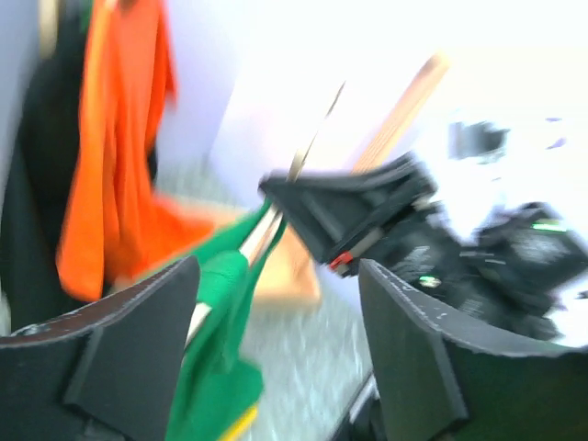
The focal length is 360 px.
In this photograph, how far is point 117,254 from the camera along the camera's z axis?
0.546 m

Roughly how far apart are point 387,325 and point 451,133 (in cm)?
19.3

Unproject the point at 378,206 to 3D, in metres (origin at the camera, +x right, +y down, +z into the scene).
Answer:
(0.062, -0.012, 0.259)

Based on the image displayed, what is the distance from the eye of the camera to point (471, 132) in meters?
0.244

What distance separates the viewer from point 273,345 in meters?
0.726

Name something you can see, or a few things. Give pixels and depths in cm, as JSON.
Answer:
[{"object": "orange T-shirt", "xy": [119, 184], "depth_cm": 46.5}]

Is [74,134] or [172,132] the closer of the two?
[74,134]

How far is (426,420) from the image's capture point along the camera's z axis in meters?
0.076

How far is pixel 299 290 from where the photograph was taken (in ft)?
2.806

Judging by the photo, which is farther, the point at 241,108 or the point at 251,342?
the point at 241,108

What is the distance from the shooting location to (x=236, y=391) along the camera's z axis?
1.781 feet

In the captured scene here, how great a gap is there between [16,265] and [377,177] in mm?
382

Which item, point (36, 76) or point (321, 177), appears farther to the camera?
point (36, 76)

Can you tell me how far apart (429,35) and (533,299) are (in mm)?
562

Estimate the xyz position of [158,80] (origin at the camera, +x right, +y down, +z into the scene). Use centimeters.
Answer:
(-24.2, -25.7, 64.4)

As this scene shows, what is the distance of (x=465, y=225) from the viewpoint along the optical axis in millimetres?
259

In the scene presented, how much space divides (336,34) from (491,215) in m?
0.624

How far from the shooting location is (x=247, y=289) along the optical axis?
0.249 meters
